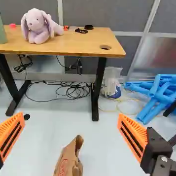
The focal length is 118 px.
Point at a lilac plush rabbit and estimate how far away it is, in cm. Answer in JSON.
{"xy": [37, 26], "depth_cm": 74.2}
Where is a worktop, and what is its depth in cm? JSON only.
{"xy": [73, 49], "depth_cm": 74.2}
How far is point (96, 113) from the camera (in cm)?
121.1
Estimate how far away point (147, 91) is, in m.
1.248
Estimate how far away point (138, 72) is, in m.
1.524
